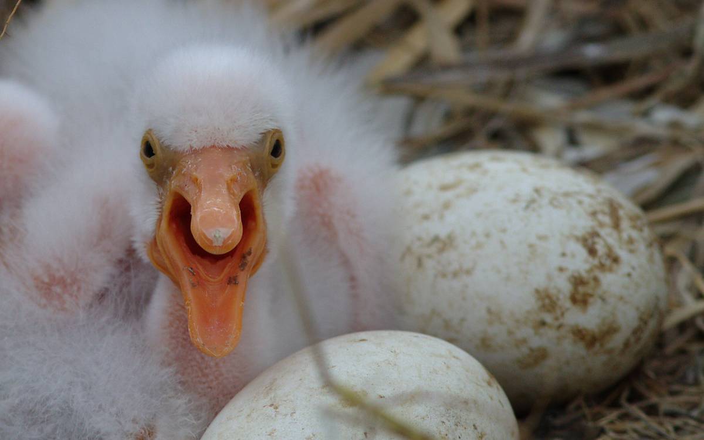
Query: Measure the width of the white egg at (529, 270) from the image.
Result: approximately 5.7 cm
Query: Depth to the white egg at (529, 270), please.
Result: approximately 31.4 cm
